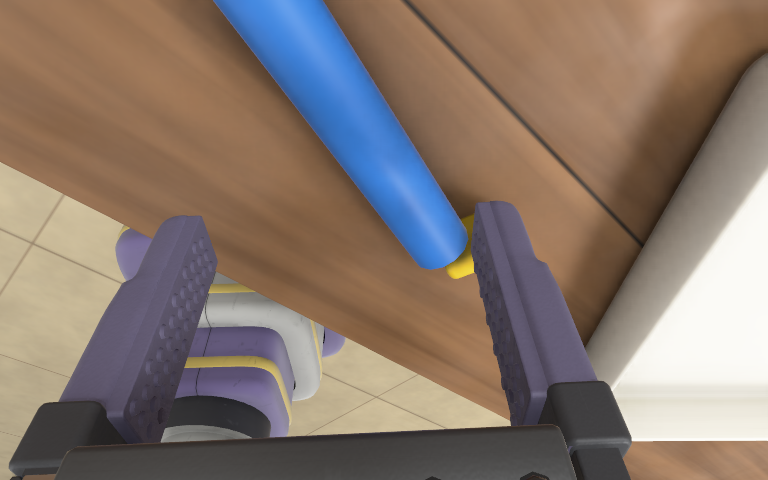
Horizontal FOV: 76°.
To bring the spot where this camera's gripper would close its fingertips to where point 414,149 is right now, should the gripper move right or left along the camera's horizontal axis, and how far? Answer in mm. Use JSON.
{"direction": "right", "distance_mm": 21}

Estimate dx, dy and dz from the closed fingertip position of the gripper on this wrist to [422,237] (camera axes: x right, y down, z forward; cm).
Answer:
(2.4, 0.1, 3.1)

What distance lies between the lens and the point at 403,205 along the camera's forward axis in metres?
0.152

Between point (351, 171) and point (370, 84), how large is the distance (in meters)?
0.026

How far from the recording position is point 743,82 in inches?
5.68

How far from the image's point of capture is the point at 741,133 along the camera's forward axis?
0.145 meters

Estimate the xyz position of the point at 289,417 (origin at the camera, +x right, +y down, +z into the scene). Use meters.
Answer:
(-0.109, 0.205, 0.566)

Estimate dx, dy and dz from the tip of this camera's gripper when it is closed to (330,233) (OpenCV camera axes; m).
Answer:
(-0.010, -0.001, 0.060)

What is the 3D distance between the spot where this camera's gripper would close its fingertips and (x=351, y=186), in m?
0.048

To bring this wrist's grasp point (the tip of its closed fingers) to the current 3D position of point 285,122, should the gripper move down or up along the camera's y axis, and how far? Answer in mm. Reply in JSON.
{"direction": "up", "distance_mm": 35}

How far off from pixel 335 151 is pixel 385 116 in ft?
0.057

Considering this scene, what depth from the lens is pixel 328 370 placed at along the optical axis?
1.701 m

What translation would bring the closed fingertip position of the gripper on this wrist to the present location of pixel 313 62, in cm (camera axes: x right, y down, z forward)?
(-0.6, -4.2, -1.0)

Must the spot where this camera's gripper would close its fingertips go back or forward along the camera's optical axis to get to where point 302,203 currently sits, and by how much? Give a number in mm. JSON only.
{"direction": "forward", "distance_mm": 49}

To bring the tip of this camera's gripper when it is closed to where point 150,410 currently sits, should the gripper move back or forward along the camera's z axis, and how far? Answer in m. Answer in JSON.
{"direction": "back", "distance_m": 0.037}

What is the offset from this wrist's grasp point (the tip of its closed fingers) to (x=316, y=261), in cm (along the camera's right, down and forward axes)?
(-1.6, 1.1, 7.1)

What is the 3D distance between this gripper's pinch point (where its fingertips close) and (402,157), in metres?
0.031

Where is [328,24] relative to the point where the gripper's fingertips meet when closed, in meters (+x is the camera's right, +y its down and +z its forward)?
(-0.002, -0.051, -0.009)

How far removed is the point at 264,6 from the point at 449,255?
96 millimetres

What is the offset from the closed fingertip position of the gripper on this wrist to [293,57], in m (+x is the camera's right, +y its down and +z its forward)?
(-0.011, -0.042, -0.011)
